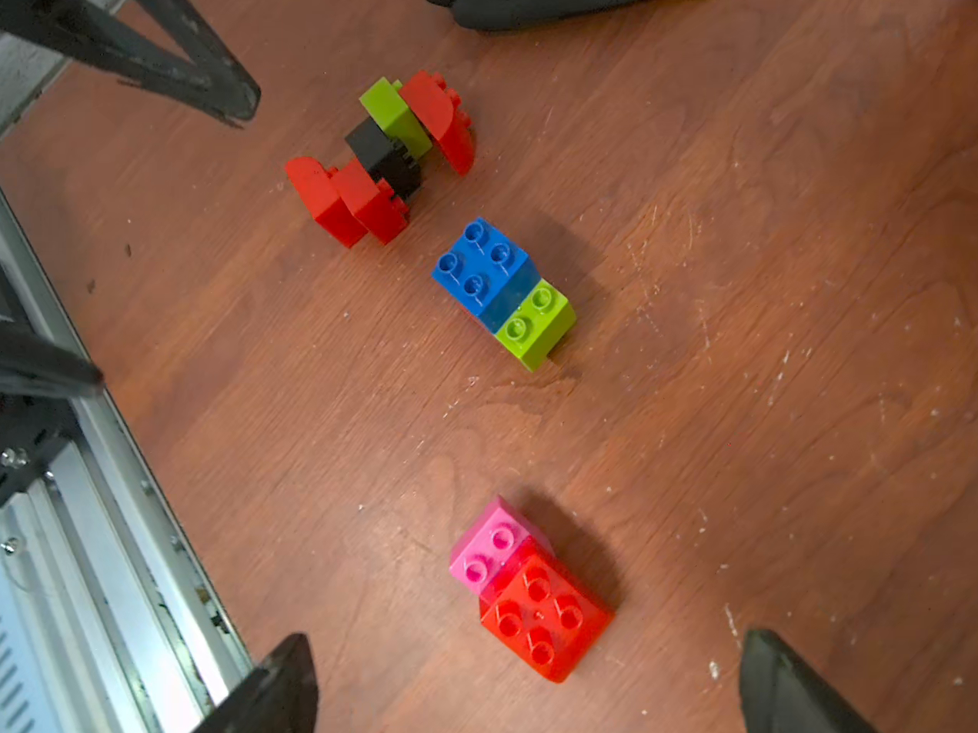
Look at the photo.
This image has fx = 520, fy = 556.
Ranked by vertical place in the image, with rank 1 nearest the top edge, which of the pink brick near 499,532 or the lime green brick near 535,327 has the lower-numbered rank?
the lime green brick
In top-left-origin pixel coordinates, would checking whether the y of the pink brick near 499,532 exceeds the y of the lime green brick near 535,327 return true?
yes
